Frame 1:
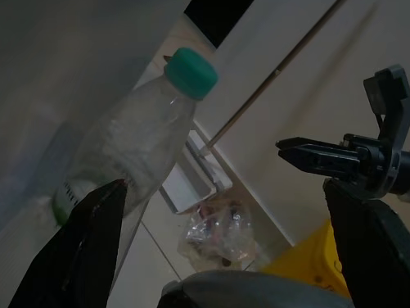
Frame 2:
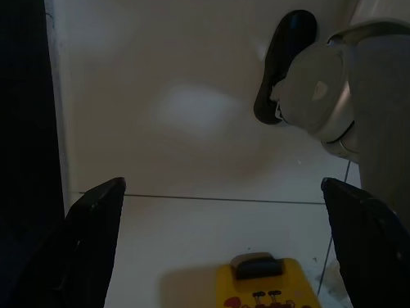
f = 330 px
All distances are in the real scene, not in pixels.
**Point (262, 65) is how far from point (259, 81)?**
2.8 centimetres

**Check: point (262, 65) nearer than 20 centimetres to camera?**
no

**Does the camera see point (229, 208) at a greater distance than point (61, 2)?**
yes

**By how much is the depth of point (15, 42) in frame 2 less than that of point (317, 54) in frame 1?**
32.5 centimetres

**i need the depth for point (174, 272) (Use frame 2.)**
72.0 centimetres

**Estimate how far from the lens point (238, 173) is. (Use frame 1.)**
98.8 centimetres

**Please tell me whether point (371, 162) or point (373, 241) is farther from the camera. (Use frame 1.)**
point (371, 162)

